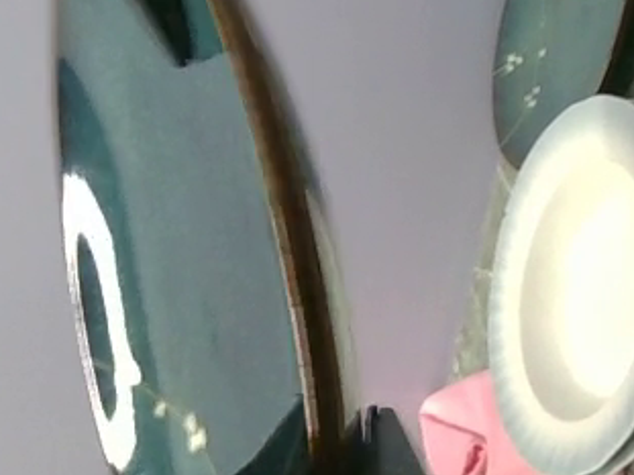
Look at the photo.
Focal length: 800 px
Looking at this photo, is the spot at (166, 353) or the spot at (420, 213) farther from where the picture was taken?
Answer:
The spot at (420, 213)
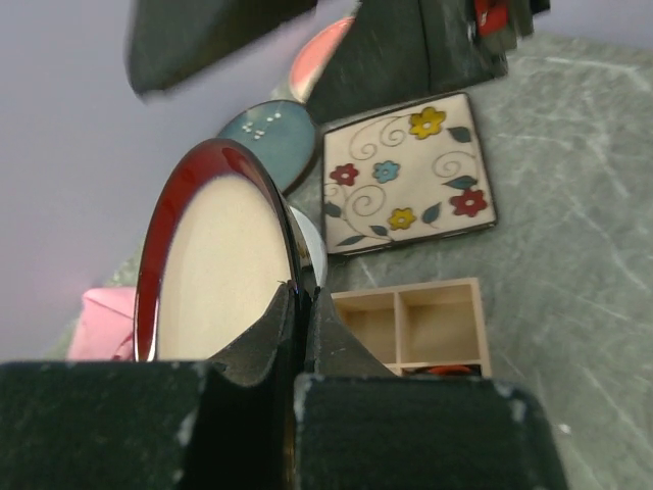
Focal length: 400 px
Looking at this photo, is the spot at (179, 26) or the spot at (283, 246) farther from where the picture was taken?
Answer:
The spot at (283, 246)
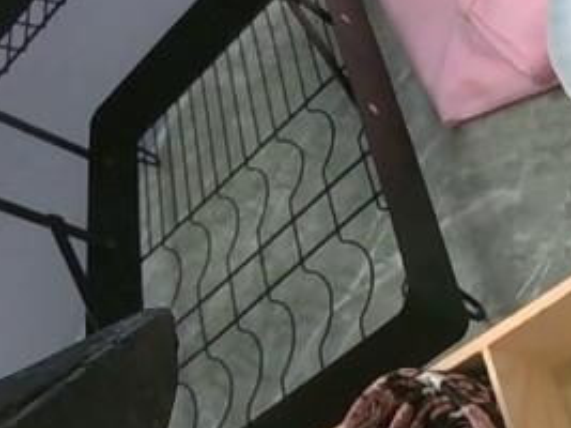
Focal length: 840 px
Looking at this photo, is the spot at (48, 381) or the spot at (529, 403) farther from where the picture was taken?
Answer:
The spot at (529, 403)
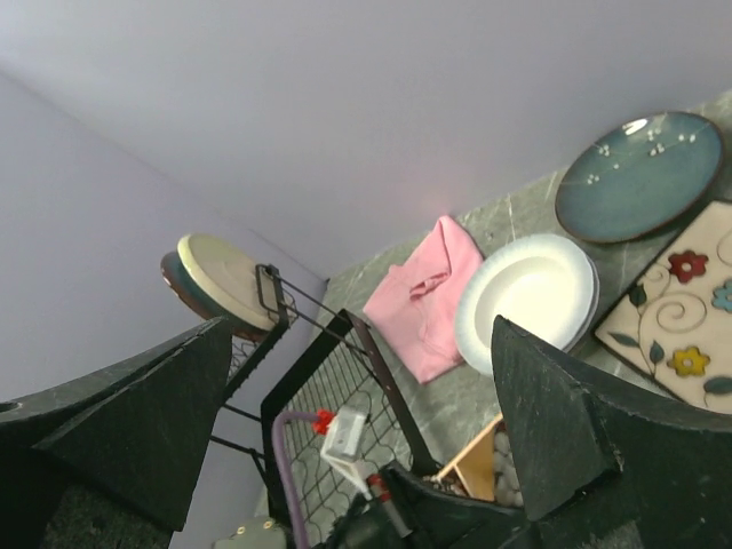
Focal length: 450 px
Looking at this photo, is the spot at (339, 475) or the spot at (353, 303) farther from where the picture was taken?
Answer:
The spot at (353, 303)
